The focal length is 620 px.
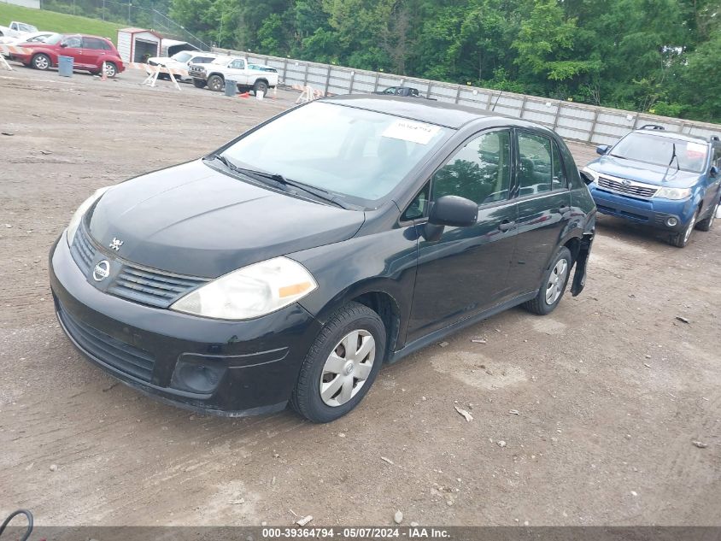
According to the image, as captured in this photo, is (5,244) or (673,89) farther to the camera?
(673,89)

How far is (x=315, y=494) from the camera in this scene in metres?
3.06

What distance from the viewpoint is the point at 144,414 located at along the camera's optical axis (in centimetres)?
345

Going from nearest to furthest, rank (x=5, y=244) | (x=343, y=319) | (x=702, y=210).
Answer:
(x=343, y=319)
(x=5, y=244)
(x=702, y=210)

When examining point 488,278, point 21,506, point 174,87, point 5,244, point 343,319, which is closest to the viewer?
point 21,506

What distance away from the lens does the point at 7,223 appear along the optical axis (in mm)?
6150

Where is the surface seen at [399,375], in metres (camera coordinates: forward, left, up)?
(4.39, -0.28, -0.75)

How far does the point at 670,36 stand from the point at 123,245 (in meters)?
52.1

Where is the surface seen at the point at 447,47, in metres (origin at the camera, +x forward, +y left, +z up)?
(58.16, -8.15, 20.96)

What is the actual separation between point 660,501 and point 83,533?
2983 millimetres

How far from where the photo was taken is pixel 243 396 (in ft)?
10.2

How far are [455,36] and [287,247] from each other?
58543mm

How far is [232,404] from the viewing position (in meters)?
3.09

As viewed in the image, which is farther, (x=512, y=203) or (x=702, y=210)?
(x=702, y=210)

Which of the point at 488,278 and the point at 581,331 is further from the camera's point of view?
the point at 581,331

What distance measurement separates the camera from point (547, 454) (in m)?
3.74

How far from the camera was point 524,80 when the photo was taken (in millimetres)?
52042

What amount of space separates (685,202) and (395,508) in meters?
8.49

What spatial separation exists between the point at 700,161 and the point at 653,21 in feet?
138

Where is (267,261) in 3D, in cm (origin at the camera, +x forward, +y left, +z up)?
(315, 47, 5)

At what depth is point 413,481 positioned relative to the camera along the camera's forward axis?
3.28 m

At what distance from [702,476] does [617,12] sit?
52.5 meters

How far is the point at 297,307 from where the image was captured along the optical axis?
311 cm
